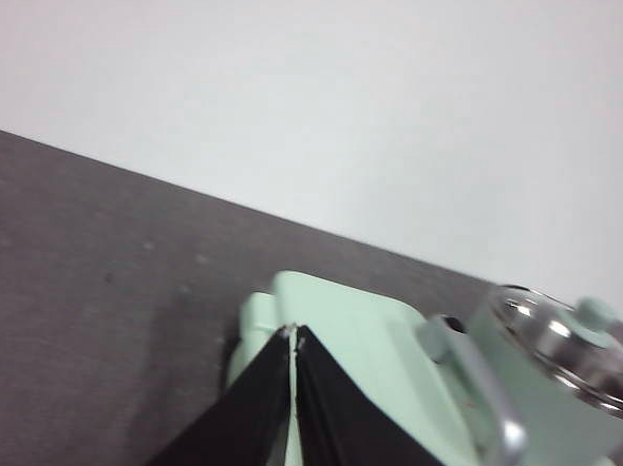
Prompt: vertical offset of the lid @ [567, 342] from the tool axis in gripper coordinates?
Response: down by 17.0 cm

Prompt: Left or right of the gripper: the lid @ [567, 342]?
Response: right

